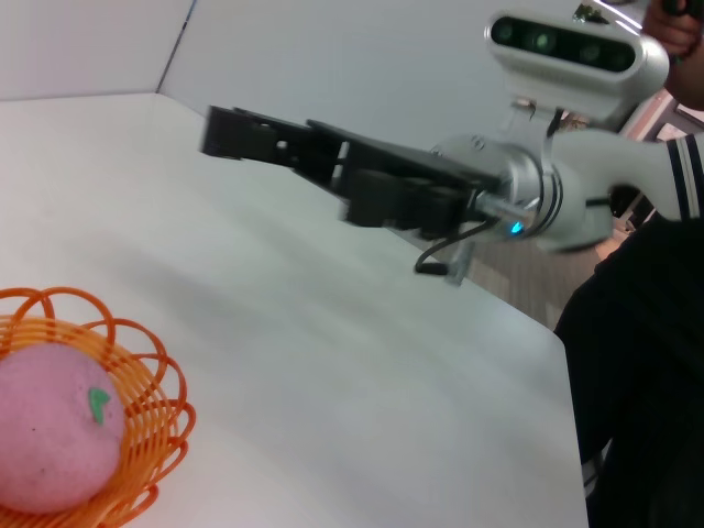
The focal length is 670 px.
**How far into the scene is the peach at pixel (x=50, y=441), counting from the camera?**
25.7 centimetres

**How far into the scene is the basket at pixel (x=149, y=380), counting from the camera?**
33.2 centimetres

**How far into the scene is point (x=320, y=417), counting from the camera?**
43.8 centimetres

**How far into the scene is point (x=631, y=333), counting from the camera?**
95.3 centimetres

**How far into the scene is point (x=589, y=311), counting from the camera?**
102.5 centimetres

